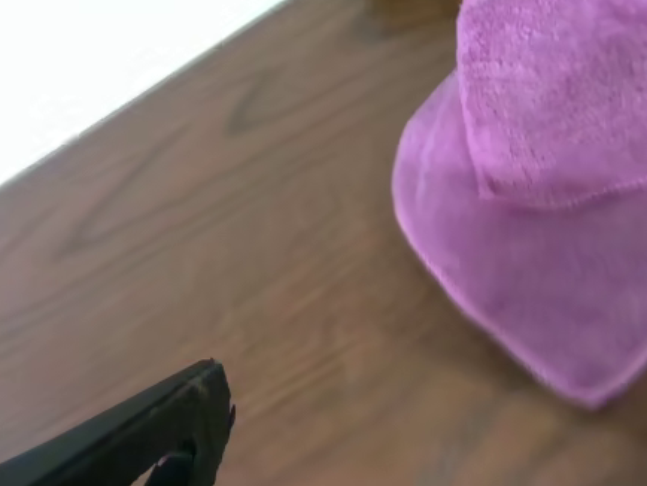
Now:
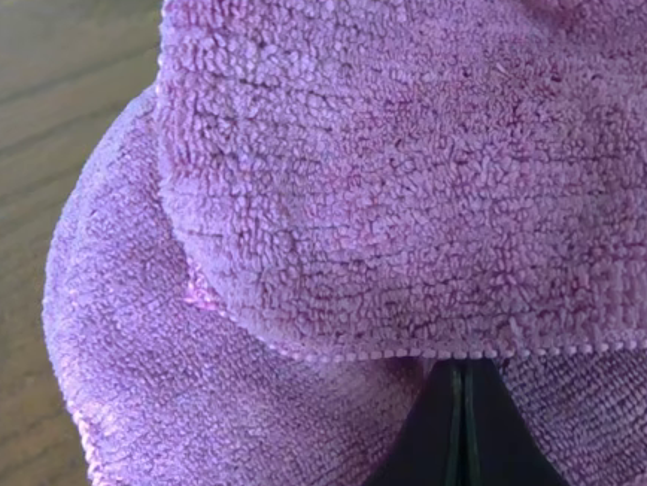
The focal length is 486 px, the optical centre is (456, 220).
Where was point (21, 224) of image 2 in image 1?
[331, 155]
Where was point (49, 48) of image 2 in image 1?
[325, 70]
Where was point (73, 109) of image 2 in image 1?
[345, 98]
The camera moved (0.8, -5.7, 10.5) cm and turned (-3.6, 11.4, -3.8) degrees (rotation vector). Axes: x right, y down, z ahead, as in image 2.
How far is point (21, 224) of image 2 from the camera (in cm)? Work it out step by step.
Same point in image 1: (331, 155)
Lens distortion: small
With the camera's turn undone = (331, 155) rotated by (3.6, -11.4, 3.8) degrees = (225, 105)
Shift in x = 225 − 21 = 204 px
Pixels from centre = 225 − 456 = -231 px
Depth = (focal length × move right − pixels from centre × move ahead) ÷ shift = (486 × 0.8 − (-231) × 10.5) ÷ 204 = (388.8 − (-2425.5)) ÷ 204 = 2814.3 ÷ 204 = 13.8 cm
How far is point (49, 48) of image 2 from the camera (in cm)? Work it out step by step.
Same point in image 1: (325, 70)
Lens distortion: small
With the camera's turn undone = (325, 70) rotated by (3.6, -11.4, 3.8) degrees = (222, 10)
Shift in x = 222 − 49 = 173 px
Pixels from centre = 222 − 456 = -234 px
Depth = (focal length × move right − pixels from centre × move ahead) ÷ shift = (486 × 0.8 − (-234) × 10.5) ÷ 173 = (388.8 − (-2457)) ÷ 173 = 2845.8 ÷ 173 = 16.4 cm
